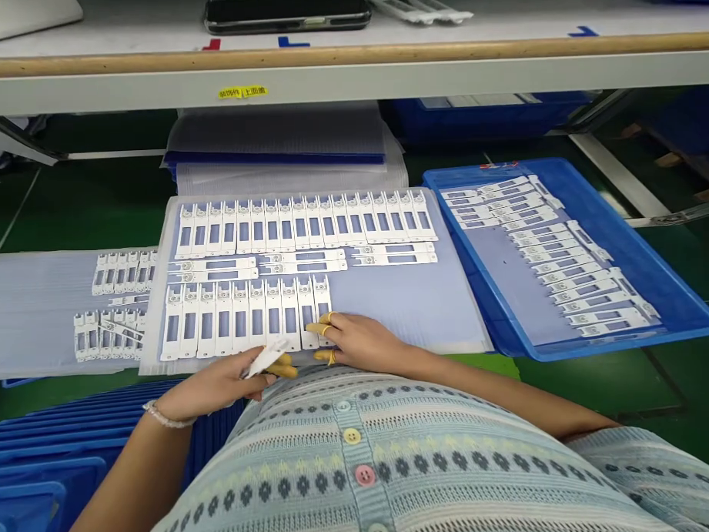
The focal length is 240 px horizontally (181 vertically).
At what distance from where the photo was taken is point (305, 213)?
432 millimetres

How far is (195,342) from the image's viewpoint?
1.053ft

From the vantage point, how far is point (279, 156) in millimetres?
521

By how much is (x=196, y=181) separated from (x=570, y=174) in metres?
0.871

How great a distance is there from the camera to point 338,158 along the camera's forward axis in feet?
1.801

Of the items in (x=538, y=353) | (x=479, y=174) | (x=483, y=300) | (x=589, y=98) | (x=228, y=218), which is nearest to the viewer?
(x=228, y=218)

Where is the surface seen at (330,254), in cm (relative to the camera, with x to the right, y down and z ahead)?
(-4.5, -2.7, 40.9)

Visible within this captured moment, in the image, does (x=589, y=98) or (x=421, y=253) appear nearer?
(x=421, y=253)

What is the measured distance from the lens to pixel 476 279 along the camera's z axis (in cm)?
54.1

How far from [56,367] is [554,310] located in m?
1.088

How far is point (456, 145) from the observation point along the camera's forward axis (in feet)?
3.178

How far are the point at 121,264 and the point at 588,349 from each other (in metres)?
1.010

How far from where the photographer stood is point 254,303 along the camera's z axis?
0.356m

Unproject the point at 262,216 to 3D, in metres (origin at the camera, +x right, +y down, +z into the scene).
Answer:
(-0.169, -0.120, 0.412)

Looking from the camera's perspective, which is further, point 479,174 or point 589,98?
point 589,98

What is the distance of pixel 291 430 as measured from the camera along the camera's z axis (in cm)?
18.0

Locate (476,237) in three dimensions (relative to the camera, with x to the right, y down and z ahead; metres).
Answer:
(0.282, -0.091, 0.644)

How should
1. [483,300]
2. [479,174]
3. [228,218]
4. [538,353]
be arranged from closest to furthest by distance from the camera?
[228,218] → [538,353] → [483,300] → [479,174]

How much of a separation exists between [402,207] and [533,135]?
0.873m

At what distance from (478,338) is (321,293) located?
0.257m

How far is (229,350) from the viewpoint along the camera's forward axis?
32.5 cm

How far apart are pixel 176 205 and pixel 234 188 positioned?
0.129 meters
